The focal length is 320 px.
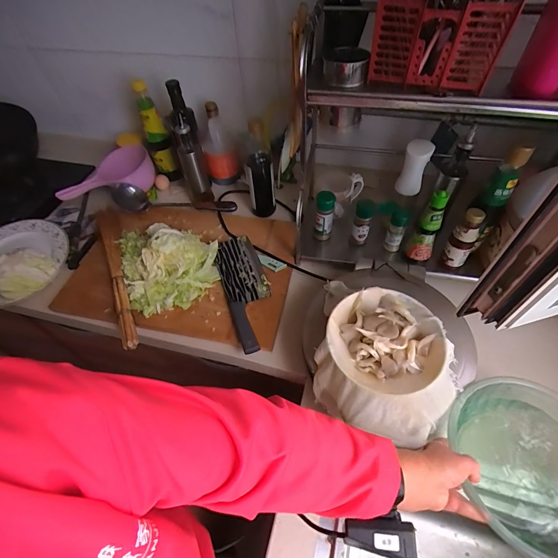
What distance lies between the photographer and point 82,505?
0.176 meters

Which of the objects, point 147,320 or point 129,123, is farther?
point 129,123

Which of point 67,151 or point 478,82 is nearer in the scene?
point 478,82

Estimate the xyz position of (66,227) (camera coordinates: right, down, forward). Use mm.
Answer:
(-572, -139, 866)

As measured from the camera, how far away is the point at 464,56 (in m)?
0.470

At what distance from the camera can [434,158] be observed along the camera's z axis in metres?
0.708

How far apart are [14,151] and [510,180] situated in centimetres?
122.0

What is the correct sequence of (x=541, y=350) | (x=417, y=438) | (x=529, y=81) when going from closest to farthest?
(x=417, y=438)
(x=529, y=81)
(x=541, y=350)

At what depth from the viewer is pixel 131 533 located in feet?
0.645

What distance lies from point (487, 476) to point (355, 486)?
296mm

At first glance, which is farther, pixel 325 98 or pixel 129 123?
pixel 129 123

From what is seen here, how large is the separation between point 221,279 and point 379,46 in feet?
1.666

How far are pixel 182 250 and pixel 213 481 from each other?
1.654 ft

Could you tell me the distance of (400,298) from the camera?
53.9cm

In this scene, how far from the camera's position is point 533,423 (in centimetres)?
49.0

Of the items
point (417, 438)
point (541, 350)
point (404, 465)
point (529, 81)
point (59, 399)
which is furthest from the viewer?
point (541, 350)

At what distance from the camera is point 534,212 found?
322 millimetres

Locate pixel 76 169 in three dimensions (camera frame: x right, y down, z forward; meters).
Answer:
(-0.685, -0.370, 1.087)

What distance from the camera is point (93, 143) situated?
42.77 inches

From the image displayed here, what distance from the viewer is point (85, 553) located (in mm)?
176

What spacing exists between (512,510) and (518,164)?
21.49 inches

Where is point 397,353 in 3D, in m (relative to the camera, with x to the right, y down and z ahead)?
(0.175, 0.111, 0.474)

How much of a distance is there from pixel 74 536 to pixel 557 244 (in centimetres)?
45.2
